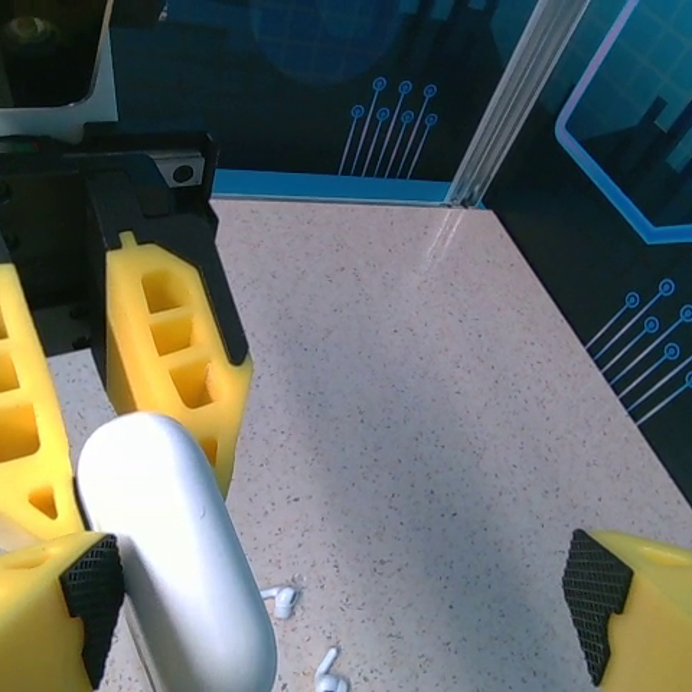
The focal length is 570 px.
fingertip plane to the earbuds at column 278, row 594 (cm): 21.8
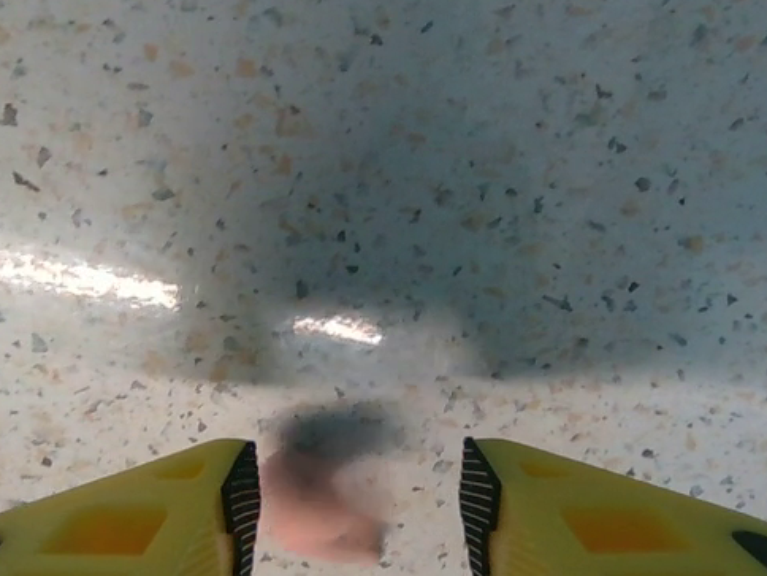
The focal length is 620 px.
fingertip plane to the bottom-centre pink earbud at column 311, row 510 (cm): 1.5
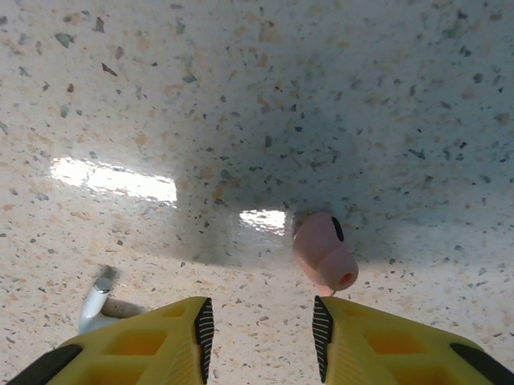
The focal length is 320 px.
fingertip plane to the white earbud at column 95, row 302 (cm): 1.3
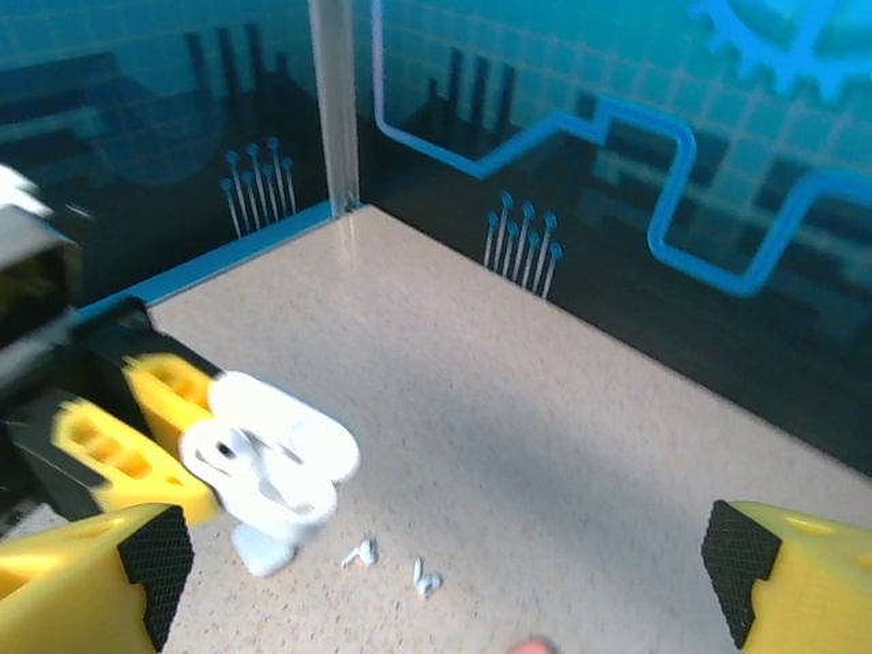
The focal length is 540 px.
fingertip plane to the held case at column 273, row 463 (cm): 8.8
